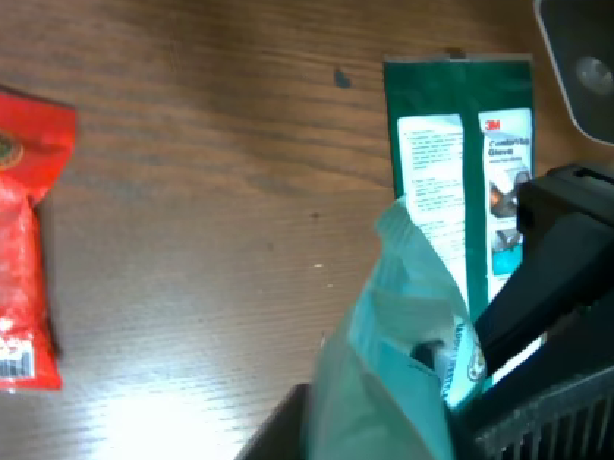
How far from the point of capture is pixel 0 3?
264mm

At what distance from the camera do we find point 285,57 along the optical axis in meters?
0.32

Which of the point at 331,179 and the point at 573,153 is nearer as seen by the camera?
the point at 331,179

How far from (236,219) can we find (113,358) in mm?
113

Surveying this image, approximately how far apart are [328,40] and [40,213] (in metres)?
0.21

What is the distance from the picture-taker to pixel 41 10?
10.63 inches

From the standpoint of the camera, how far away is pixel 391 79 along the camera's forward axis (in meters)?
0.34

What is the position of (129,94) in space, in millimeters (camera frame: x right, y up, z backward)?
(-101, 78, -289)

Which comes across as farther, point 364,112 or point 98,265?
point 364,112

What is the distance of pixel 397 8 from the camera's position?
1.107 ft

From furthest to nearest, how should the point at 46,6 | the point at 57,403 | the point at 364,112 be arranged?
the point at 364,112 > the point at 57,403 > the point at 46,6

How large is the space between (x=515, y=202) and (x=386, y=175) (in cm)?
11.9

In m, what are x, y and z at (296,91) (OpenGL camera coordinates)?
(-0.006, 0.092, -0.321)

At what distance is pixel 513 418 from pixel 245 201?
24.7cm

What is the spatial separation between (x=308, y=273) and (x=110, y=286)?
0.12m

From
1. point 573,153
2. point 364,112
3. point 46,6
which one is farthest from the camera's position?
point 573,153

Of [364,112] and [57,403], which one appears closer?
[57,403]

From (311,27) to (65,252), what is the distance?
0.21 m

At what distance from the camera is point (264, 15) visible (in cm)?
30.8

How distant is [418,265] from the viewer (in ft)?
0.34

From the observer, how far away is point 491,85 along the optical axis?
36.9 centimetres

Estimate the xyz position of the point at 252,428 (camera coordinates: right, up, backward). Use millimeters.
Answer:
(-38, -141, -339)

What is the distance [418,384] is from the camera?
3.18 inches
